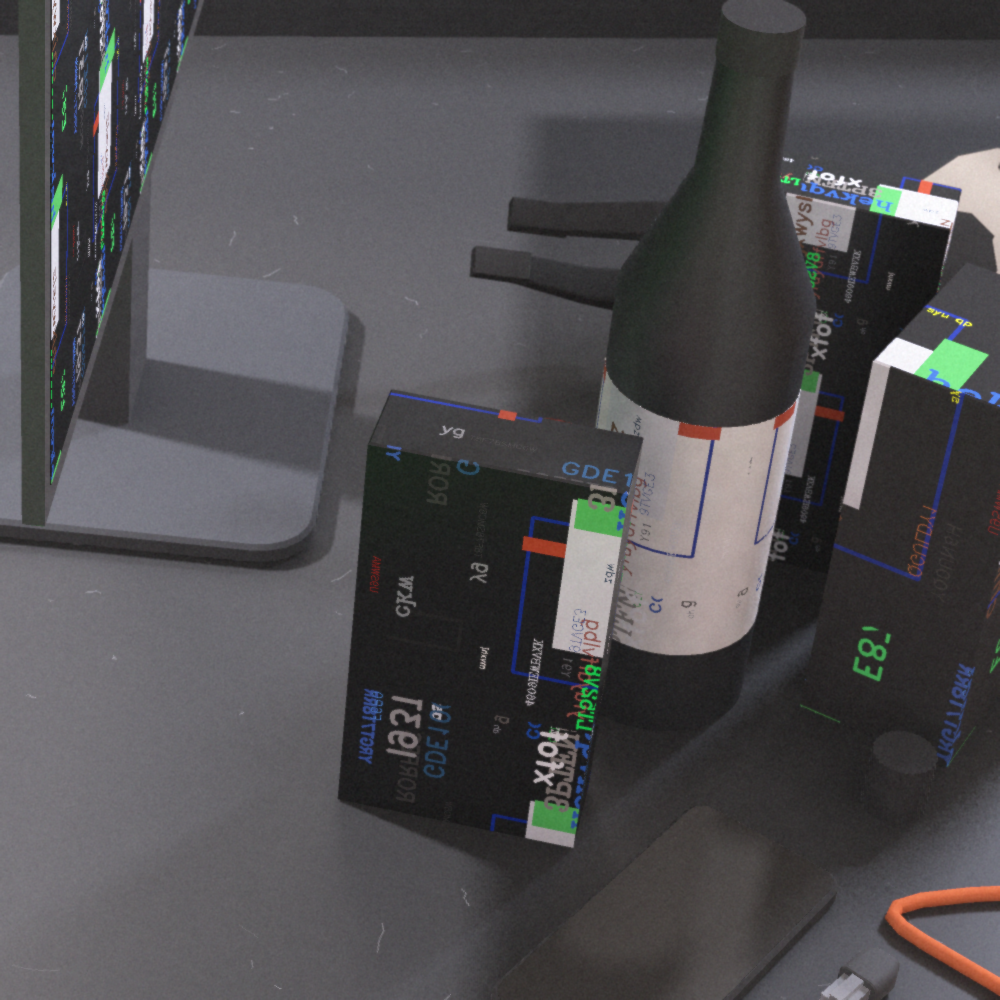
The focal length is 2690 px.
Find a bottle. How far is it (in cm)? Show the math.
Pixel: (709, 388)
Edges: (607, 349), (802, 378)
Span in the image = sqrt((802 - 607)**2 + (378 - 349)**2) = 197 px
True span ~ 7.4 cm
Distance from the camera = focal length * true span / span in the image = 2690 * 7.4 / 197 = 101.0 cm
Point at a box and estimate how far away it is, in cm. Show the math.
Pixel: (484, 614)
Edges: (355, 598), (611, 638)
Span in the image = sqrt((611 - 355)**2 + (638 - 598)**2) = 259 px
True span ~ 9.5 cm
Distance from the camera = focal length * true span / span in the image = 2690 * 9.5 / 259 = 98.7 cm
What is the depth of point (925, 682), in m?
1.074
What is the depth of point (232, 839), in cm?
101.7
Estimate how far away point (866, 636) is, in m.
1.079
